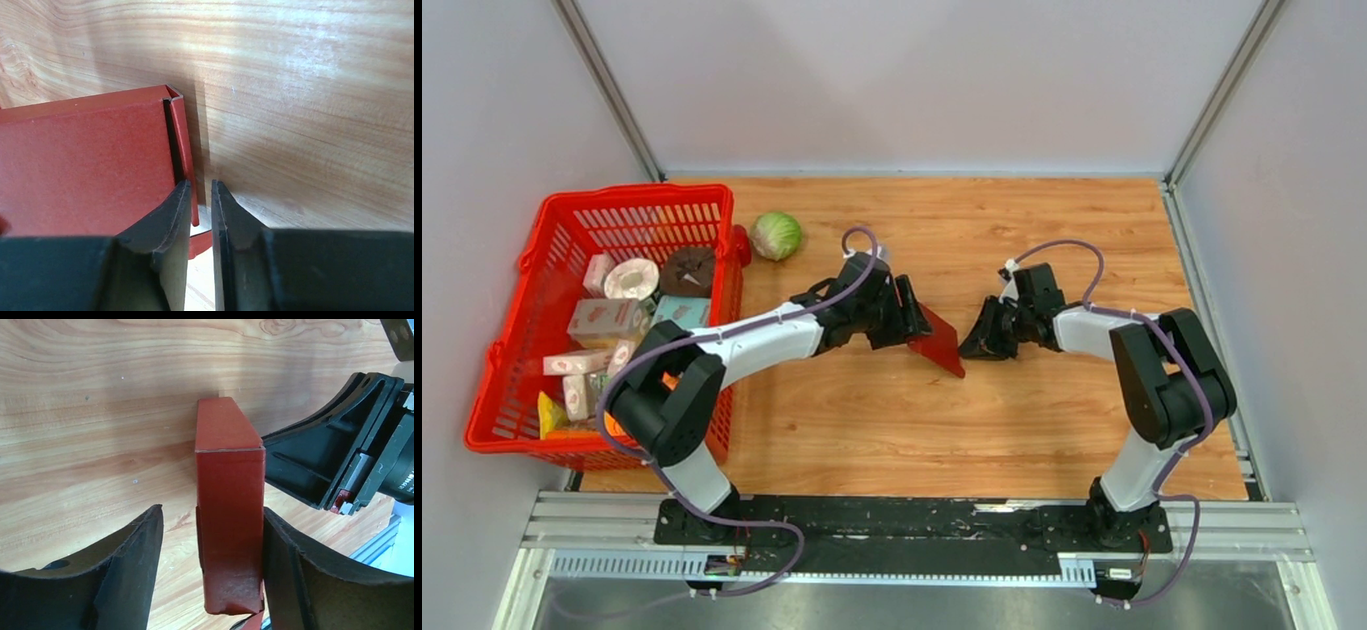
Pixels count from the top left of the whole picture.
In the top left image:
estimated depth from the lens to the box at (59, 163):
12.3 cm
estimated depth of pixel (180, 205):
10.6 cm
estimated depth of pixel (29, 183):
12.3 cm
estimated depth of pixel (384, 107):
8.4 cm
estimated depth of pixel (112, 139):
12.5 cm
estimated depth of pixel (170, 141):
13.7 cm
